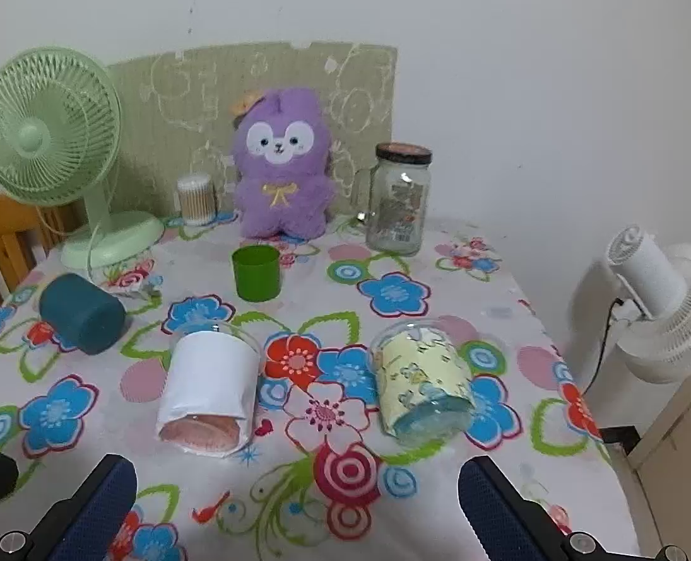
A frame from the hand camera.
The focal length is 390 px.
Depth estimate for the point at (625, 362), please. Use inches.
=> about 23.2 inches
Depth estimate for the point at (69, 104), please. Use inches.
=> about 13.2 inches
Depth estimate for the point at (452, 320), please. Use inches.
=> about 16.1 inches
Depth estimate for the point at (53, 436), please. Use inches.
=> about 9.3 inches
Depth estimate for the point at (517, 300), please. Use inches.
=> about 18.1 inches
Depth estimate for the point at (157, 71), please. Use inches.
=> about 19.7 inches
